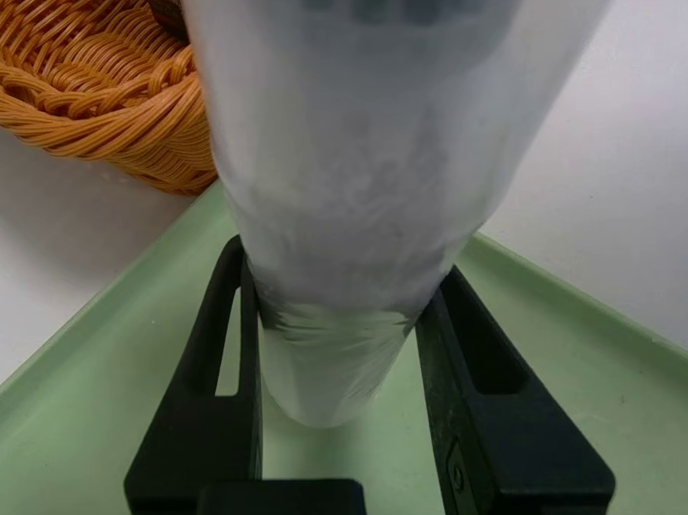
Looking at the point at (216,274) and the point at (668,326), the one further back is the point at (668,326).
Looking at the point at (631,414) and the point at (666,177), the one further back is the point at (666,177).
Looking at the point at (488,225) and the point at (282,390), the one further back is the point at (488,225).
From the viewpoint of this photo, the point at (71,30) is twenty-four centimetres away.
